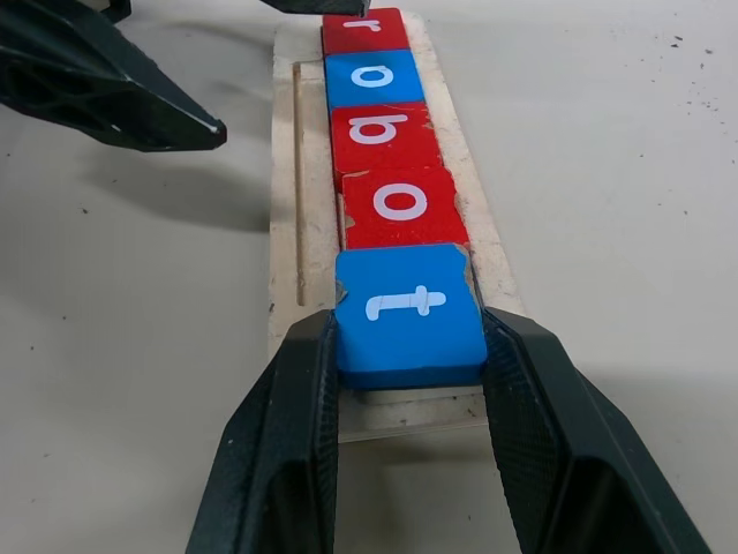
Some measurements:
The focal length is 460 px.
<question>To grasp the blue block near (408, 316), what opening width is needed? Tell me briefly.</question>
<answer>Around 2.8 centimeters across.</answer>
